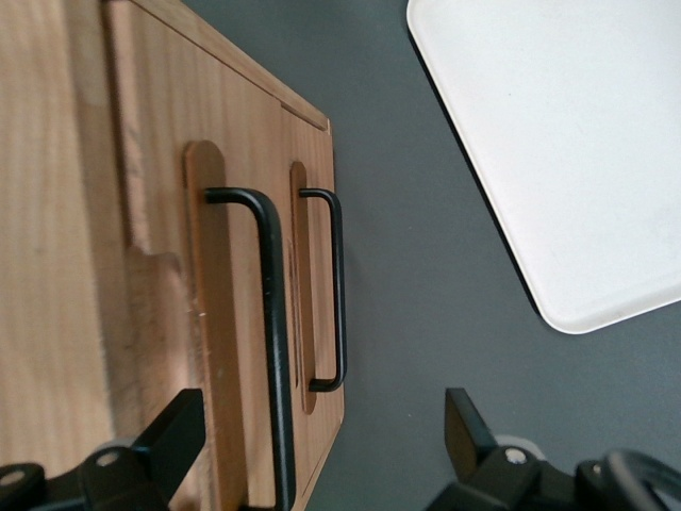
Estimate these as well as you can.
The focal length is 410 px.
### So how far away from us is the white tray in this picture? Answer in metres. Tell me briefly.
Roughly 0.390m.

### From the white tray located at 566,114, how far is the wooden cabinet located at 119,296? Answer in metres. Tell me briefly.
approx 0.410m

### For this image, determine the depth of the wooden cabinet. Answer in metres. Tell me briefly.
0.144m from the camera.

